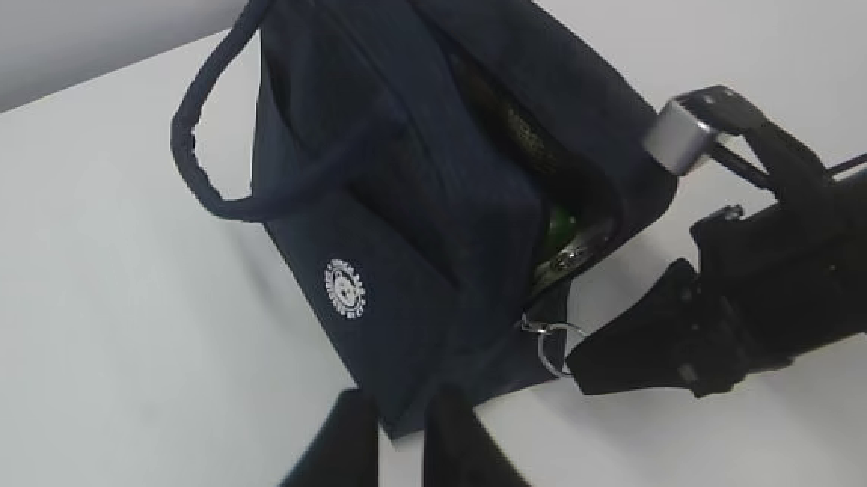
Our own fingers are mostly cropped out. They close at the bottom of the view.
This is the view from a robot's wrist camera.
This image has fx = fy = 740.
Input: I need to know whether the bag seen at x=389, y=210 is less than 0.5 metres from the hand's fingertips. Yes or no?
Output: yes
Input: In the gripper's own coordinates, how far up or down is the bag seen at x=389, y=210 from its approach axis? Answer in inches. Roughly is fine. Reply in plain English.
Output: For the arm to point straight at the bag seen at x=389, y=210, its up/down shift in the gripper's own frame is 1 inch down.
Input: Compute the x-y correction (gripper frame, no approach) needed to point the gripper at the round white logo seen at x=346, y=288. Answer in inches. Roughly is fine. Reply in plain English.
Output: Aligning the claw with the round white logo seen at x=346, y=288 in the end effector's frame takes 1 inch to the left and 3 inches down.
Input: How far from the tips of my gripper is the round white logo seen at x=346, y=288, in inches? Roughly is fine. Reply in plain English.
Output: The separation between the fingertips and the round white logo seen at x=346, y=288 measures 11 inches.
